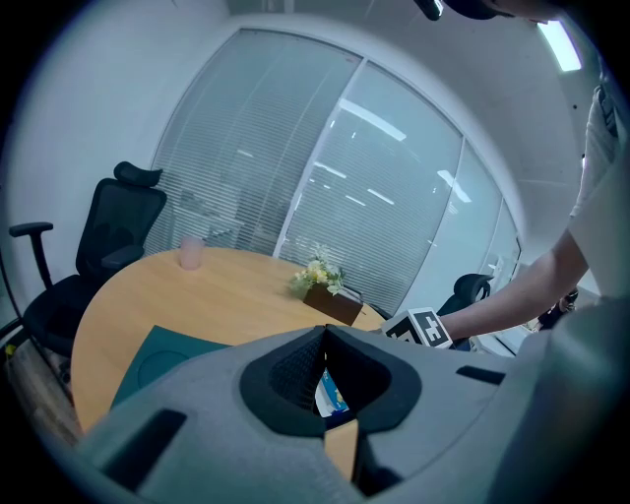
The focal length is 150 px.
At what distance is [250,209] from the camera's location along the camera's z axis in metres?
0.811

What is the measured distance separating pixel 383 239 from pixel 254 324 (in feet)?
3.011

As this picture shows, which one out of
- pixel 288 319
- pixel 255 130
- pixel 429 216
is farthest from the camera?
pixel 429 216

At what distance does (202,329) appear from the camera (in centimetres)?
24.8

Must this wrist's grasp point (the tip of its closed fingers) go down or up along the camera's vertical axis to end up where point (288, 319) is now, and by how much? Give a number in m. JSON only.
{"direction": "down", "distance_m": 0.145}

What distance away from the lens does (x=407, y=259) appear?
103.8cm

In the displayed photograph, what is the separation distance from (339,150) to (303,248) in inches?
25.25

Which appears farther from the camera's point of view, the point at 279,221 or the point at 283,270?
the point at 279,221

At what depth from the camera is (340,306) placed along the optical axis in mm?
500

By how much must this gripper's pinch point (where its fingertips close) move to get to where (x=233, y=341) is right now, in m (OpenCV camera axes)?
(-0.187, 0.136, 0.155)

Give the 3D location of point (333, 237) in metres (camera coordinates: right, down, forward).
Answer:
(0.095, -0.092, 0.919)

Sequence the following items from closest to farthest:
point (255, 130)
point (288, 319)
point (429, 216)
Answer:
point (288, 319) < point (255, 130) < point (429, 216)

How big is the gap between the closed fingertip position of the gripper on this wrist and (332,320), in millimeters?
426

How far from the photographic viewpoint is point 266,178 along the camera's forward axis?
2.565 feet

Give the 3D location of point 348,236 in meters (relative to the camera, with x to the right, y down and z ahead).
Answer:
(0.197, -0.101, 0.931)

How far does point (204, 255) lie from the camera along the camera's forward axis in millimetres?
523

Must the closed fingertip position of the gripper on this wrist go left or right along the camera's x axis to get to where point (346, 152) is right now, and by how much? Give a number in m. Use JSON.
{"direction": "right", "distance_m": 0.162}

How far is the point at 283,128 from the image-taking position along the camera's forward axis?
71.7 centimetres

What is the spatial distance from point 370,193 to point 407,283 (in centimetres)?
77.9

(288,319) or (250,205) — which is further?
(250,205)

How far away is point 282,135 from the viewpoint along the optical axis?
72.8cm

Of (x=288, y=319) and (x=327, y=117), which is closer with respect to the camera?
(x=288, y=319)

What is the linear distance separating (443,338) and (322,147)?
0.977m

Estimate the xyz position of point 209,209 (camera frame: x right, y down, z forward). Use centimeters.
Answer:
(-66.1, -26.4, 76.9)

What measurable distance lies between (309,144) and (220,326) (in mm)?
956

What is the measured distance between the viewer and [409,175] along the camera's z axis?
34.56 inches

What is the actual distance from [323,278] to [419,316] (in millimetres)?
358
